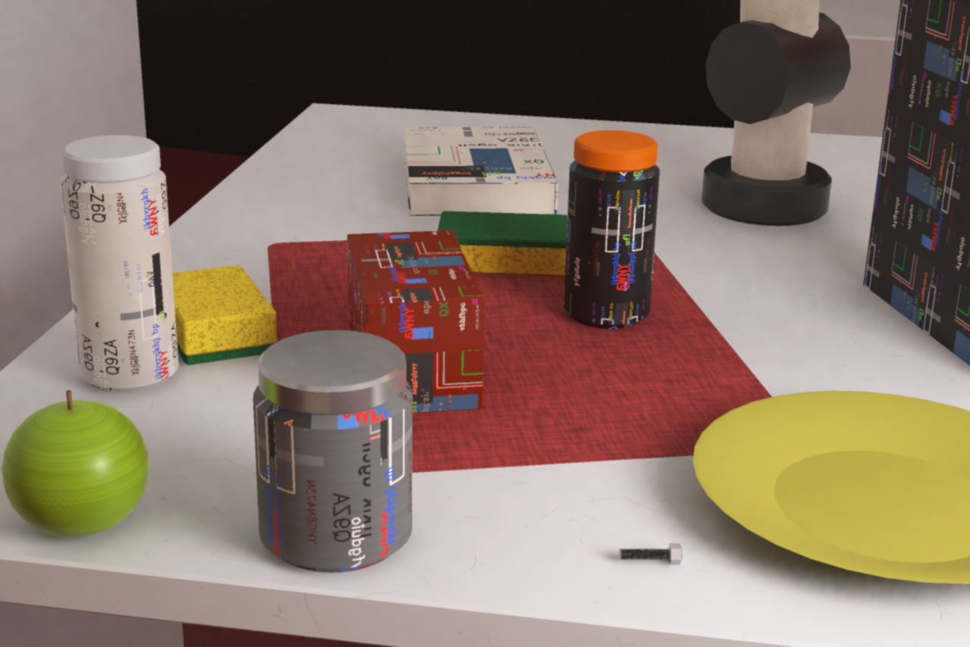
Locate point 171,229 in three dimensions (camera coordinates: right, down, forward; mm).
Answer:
(-262, -79, 1182)

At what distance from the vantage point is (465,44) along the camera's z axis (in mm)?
4186

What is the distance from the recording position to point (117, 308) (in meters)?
0.86

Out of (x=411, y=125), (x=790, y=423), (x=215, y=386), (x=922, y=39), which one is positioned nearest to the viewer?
(x=790, y=423)

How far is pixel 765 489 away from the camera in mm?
776

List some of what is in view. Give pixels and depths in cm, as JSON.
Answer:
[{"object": "book", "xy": [477, 171], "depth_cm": 125.1}, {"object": "bolt", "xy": [655, 554], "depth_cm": 71.3}]

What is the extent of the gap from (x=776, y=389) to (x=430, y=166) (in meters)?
0.46

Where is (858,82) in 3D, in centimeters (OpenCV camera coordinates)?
(62.9, -40.5, 238.0)

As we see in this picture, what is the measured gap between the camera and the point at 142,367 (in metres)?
0.88

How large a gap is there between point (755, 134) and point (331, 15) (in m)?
3.25

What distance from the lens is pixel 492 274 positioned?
3.592 feet

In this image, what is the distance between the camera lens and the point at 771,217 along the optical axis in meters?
1.21

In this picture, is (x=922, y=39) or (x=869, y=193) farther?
(x=869, y=193)

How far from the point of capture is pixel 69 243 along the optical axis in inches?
33.75

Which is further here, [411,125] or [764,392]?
[411,125]

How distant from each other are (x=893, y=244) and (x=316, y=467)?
544mm

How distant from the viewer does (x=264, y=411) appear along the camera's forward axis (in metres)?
0.68

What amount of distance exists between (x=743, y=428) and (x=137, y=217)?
0.38 meters
